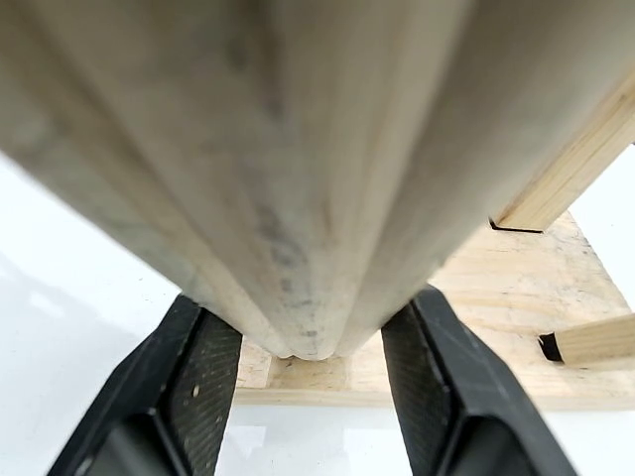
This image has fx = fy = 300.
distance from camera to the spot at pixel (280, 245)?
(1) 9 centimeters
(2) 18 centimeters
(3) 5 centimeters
(3)
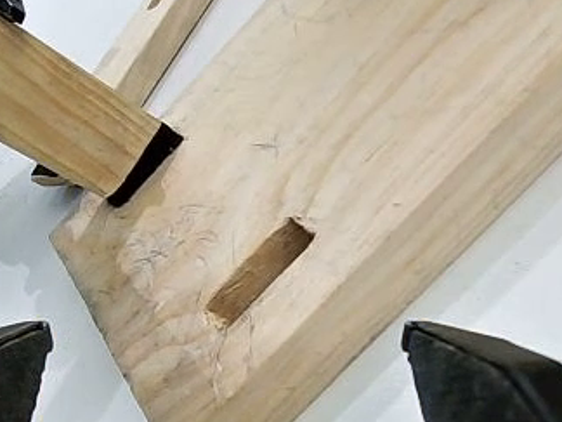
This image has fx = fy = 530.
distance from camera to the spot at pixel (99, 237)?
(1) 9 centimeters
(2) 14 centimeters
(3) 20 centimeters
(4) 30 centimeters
(3)
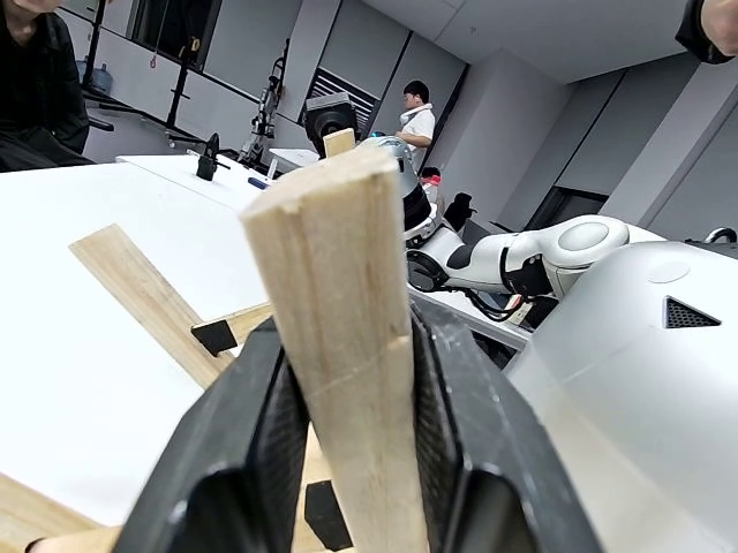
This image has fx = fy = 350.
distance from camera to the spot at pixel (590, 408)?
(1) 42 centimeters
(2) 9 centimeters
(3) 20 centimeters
(3)
